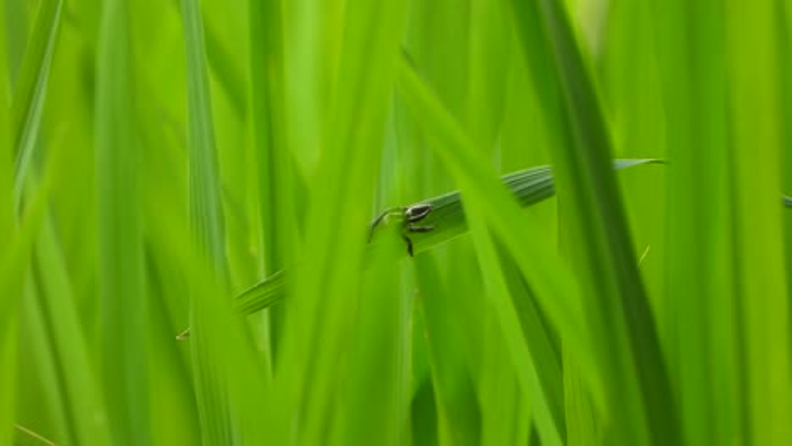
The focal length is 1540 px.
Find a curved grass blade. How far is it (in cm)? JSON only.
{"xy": [442, 223], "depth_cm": 27.8}
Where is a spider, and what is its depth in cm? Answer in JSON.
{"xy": [407, 222], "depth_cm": 26.6}
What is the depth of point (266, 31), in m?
0.280
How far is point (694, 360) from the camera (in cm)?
23.8
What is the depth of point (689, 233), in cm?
23.6
